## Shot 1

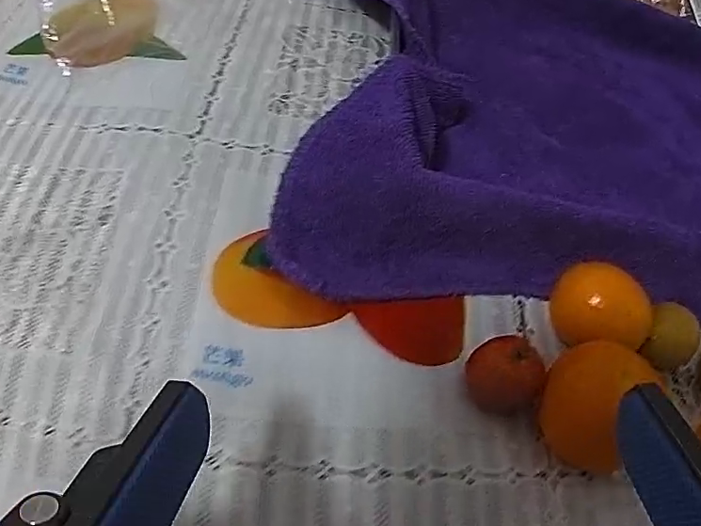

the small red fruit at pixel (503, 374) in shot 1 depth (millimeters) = 164
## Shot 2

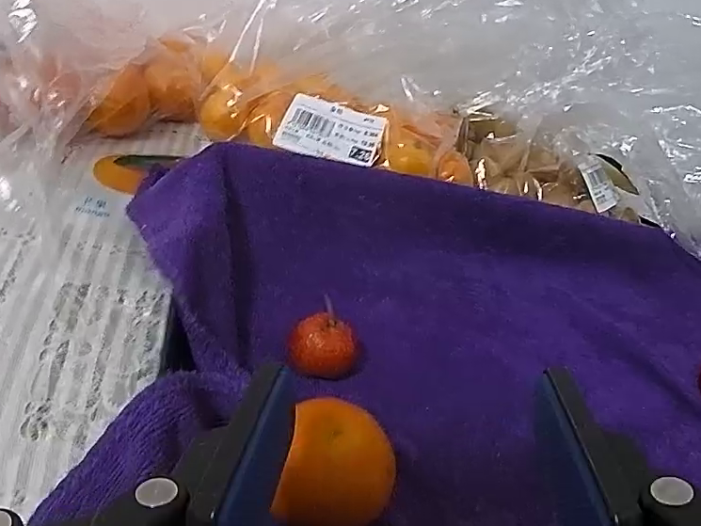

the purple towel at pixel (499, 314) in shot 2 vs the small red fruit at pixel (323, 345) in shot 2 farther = purple towel
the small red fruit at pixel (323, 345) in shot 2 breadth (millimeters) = 25
